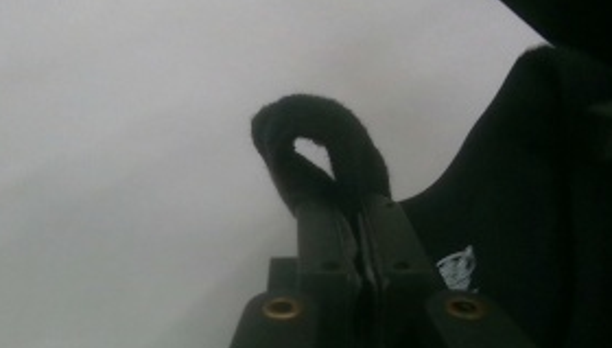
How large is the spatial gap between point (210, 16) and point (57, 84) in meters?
0.103

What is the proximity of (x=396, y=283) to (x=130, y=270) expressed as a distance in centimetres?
12.7

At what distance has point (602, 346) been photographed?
17.8 cm

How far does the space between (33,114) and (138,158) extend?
0.147 ft

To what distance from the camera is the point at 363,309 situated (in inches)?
3.46

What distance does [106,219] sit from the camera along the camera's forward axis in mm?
182

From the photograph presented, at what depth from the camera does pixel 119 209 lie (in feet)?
0.612

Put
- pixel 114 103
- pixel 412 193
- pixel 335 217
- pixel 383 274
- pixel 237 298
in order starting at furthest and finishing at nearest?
pixel 412 193 > pixel 114 103 > pixel 237 298 > pixel 335 217 > pixel 383 274

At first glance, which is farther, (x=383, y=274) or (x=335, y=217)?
(x=335, y=217)

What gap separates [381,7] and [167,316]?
0.291 m

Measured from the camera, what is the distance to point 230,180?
218 mm

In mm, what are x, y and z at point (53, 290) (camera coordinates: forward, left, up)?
(159, 87, -40)

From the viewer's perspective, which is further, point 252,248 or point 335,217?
point 252,248

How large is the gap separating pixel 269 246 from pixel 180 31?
132 millimetres

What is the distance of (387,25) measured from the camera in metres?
0.360

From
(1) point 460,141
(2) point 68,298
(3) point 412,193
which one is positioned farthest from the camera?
(1) point 460,141

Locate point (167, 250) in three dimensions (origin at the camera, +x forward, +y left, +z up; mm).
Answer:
(185, 55, -30)

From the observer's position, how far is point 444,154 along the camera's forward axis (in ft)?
0.986

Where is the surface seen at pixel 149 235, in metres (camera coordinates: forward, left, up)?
(0.186, 0.062, -0.024)

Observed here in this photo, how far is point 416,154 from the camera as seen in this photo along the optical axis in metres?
0.288

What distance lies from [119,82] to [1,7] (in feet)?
0.203

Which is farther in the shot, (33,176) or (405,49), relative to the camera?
(405,49)

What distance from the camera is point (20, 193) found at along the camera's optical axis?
0.174 m
